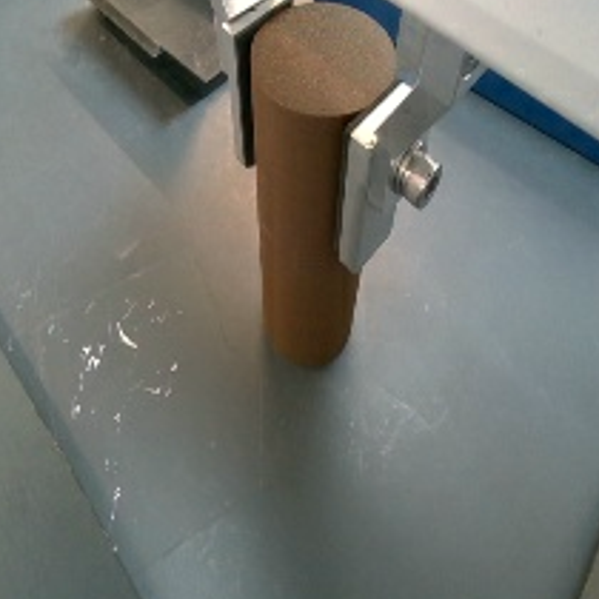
Query: Compare the depth of pixel (526, 506) and pixel (92, 543). Which is farther?
Result: pixel (526, 506)
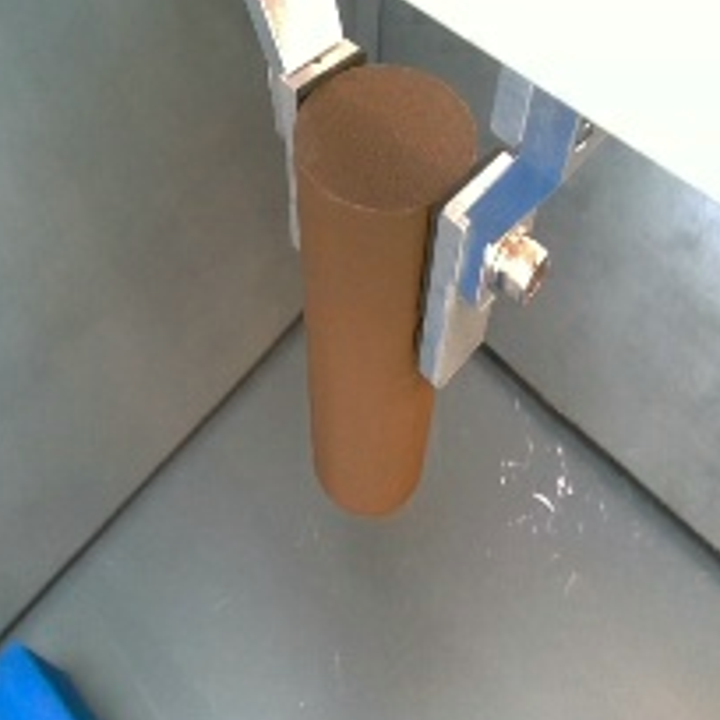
Query: Compare the depth of pixel (5, 467) and pixel (241, 227). Which is farther?
Result: pixel (241, 227)
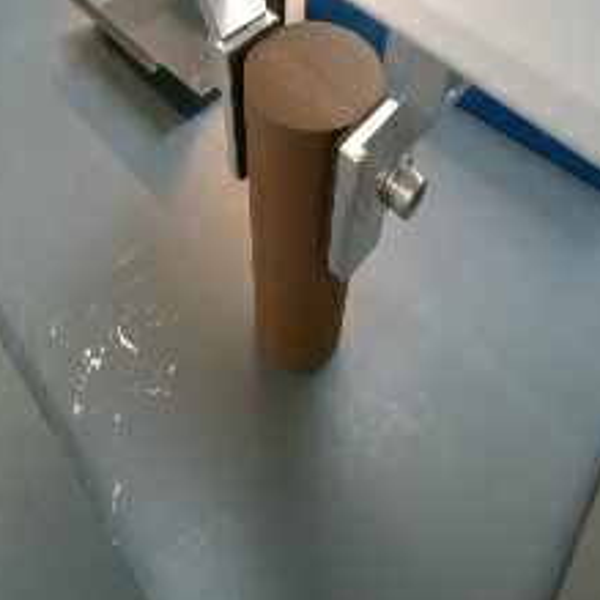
Query: Compare the depth of pixel (212, 502) and pixel (571, 261). Which is farther?
Result: pixel (571, 261)
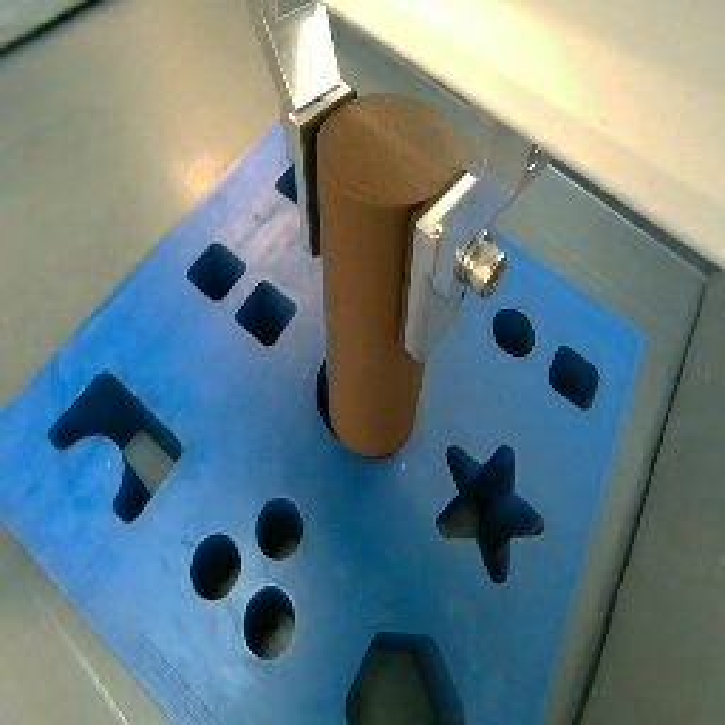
Query: Compare the depth of pixel (491, 137) and pixel (43, 598). Which is farther?
Result: pixel (43, 598)
